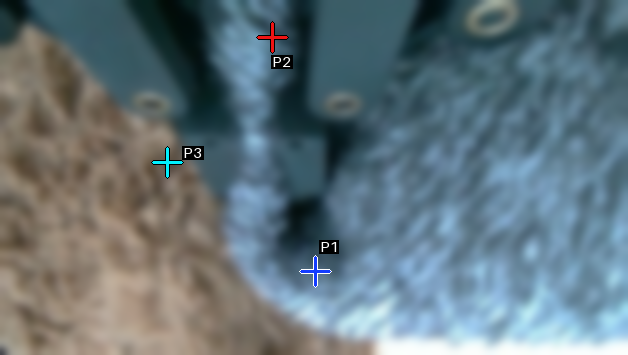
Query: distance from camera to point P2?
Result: From the viewpoint of this photo, point P2 is 7.6 centimeters away.
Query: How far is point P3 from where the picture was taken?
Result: The camera's distance to point P3 comes out to 13.2 centimeters.
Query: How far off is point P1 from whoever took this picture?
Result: The depth of point P1 is 10.3 centimeters.
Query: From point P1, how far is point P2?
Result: The straight-line distance between point P1 and point P2 is 5.4 centimeters.
